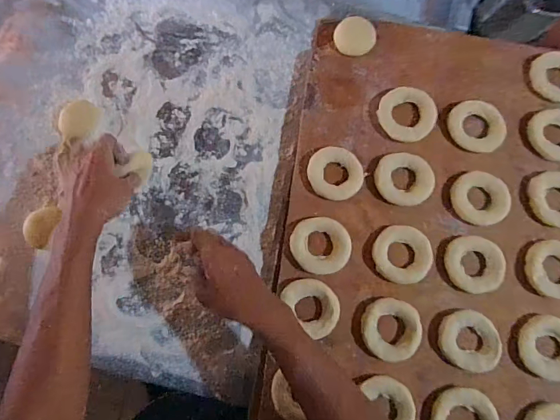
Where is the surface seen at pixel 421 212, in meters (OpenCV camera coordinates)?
(0.190, 0.004, 0.583)

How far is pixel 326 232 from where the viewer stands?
0.553 meters

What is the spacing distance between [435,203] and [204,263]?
0.334 m

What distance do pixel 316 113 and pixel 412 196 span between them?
7.02 inches

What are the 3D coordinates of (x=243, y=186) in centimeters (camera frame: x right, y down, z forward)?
(-5.5, -3.3, 58.3)

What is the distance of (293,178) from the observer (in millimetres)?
576

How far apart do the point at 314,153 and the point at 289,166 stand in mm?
40

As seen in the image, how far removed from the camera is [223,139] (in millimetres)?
592

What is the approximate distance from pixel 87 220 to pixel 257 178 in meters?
0.249

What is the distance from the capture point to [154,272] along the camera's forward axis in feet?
1.756

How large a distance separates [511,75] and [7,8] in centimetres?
76.7

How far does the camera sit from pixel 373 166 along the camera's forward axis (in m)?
0.591

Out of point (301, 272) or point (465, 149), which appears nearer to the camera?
point (301, 272)

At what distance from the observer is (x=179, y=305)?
530mm

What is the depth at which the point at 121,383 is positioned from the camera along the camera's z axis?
0.493 meters

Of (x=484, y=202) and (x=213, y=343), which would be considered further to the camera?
(x=484, y=202)

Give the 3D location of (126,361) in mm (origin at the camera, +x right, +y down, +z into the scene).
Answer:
(-199, 197, 502)

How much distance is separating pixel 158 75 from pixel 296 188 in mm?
270

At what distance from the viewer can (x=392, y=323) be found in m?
0.539

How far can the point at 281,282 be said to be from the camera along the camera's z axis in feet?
1.743

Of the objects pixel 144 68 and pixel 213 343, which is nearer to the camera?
pixel 213 343
